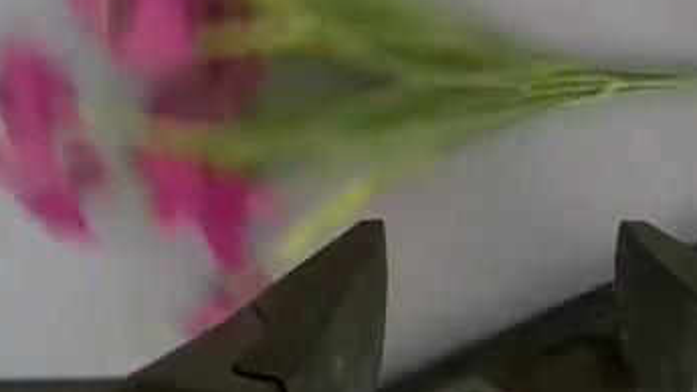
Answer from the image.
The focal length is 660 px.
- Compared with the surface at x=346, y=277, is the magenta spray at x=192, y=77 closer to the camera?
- No
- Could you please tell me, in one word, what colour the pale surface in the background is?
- Grey
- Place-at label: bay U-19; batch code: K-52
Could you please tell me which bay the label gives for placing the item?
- Bay U-19
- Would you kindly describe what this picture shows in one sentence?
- A blurry bunch of pink flowers with green stems is seen against a pale grey background, with two dark gripper fingers at the bottom of the view.
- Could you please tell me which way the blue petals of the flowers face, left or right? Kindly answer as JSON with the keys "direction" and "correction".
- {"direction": "left", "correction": "The petals are pink, not blue."}
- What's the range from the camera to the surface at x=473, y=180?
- Approx. 24cm
